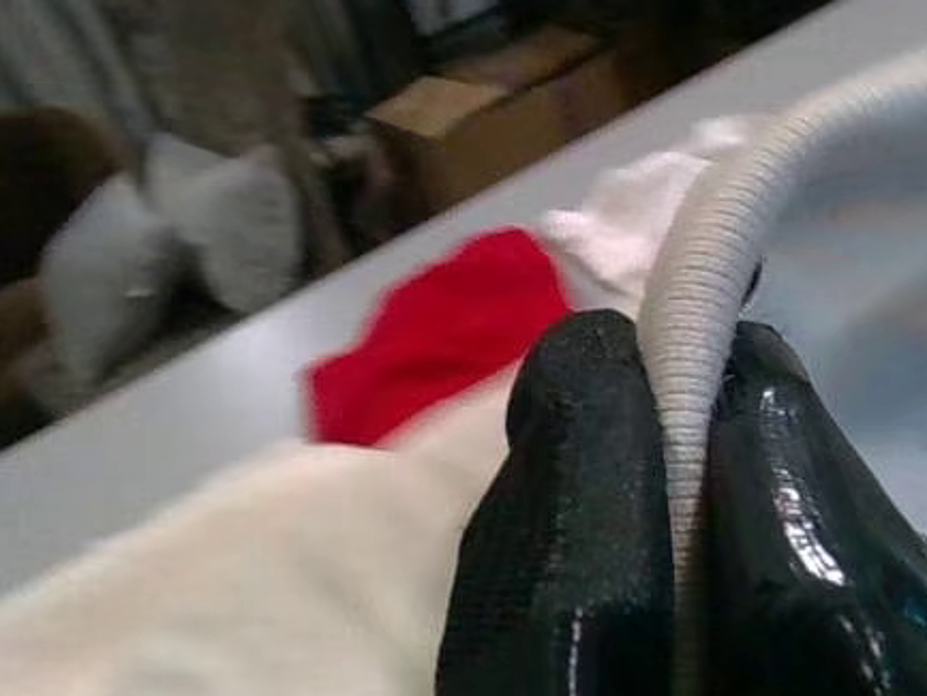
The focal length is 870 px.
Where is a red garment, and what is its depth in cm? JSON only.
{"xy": [457, 322], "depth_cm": 47.1}
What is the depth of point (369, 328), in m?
0.49
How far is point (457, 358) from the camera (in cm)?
44.2
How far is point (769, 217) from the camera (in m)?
0.08
